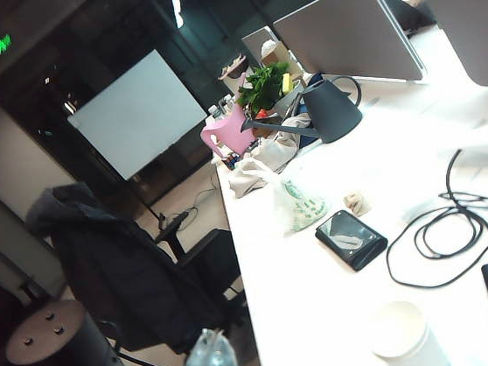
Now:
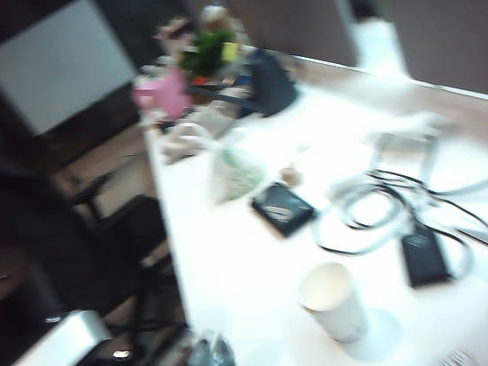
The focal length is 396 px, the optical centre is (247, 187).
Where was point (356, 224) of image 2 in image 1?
[432, 254]
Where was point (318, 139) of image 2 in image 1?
[384, 161]
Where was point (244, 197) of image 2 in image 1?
[310, 228]
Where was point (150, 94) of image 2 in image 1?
[215, 133]
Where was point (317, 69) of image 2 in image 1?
[377, 87]
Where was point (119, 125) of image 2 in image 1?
[194, 162]
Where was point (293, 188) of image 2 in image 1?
[360, 216]
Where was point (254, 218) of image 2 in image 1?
[322, 250]
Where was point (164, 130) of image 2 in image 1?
[232, 166]
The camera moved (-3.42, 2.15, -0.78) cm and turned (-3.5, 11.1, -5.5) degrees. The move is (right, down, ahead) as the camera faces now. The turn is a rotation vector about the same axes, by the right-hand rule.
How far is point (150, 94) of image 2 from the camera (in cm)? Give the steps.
Match in image 1: (215, 133)
Lens distortion: small
Corrected for the turn = (215, 133) rotated by (3.5, -11.1, 5.5) degrees = (142, 99)
Disparity in x = 142 - 150 = -8 px, too small to triangulate
Depth by eye ≈ 165.1 cm
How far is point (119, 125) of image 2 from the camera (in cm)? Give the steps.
Match in image 1: (194, 162)
Lens distortion: small
Corrected for the turn = (194, 162) rotated by (3.5, -11.1, 5.5) degrees = (116, 127)
Disparity in x = 116 - 119 = -3 px, too small to triangulate
Depth by eye ≈ 478.8 cm
